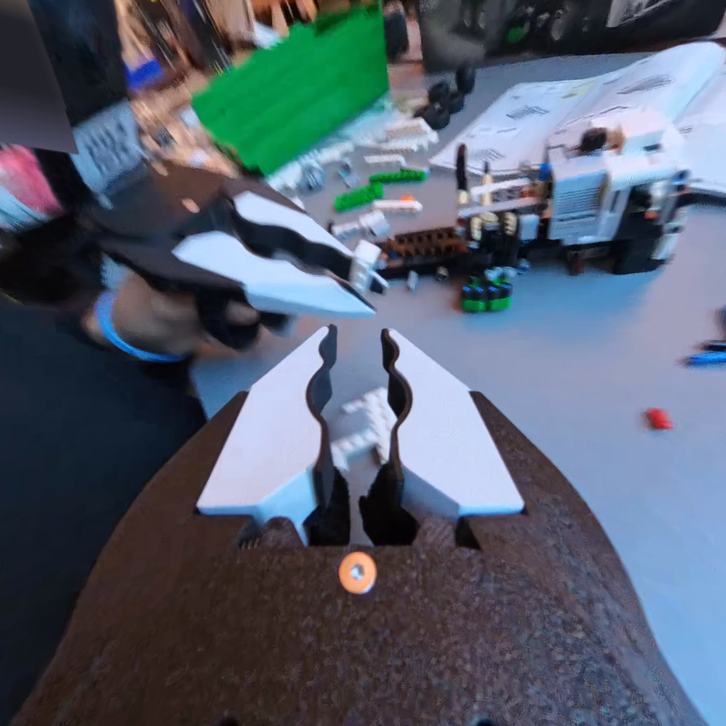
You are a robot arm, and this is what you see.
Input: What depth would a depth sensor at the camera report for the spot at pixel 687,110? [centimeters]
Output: 24.4
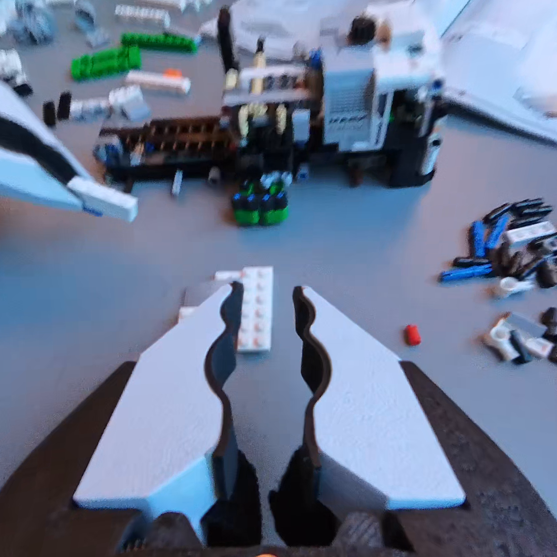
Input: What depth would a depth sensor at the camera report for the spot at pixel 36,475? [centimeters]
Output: 6.2
